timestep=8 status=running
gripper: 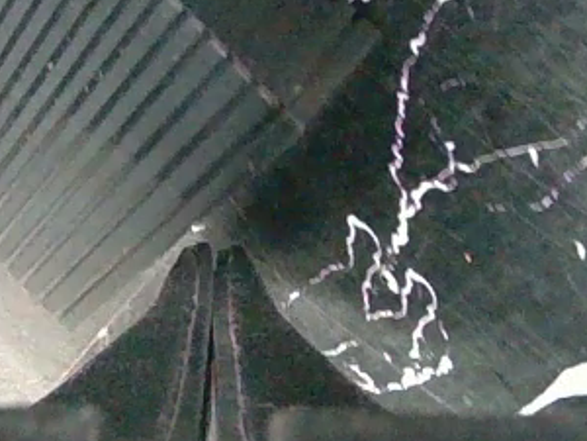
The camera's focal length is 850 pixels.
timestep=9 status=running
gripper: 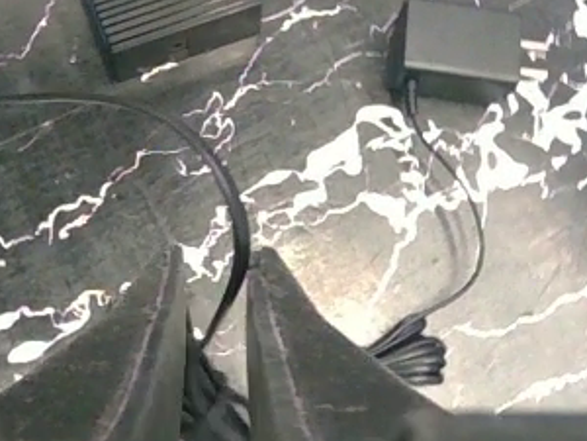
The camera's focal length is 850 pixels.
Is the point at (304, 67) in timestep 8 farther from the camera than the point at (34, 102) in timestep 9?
No
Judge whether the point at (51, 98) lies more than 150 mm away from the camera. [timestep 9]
Yes
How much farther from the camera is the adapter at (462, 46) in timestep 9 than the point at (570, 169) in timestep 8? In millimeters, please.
227 mm
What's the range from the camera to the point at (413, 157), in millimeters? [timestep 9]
363 mm
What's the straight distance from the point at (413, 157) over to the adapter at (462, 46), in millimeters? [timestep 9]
50 mm
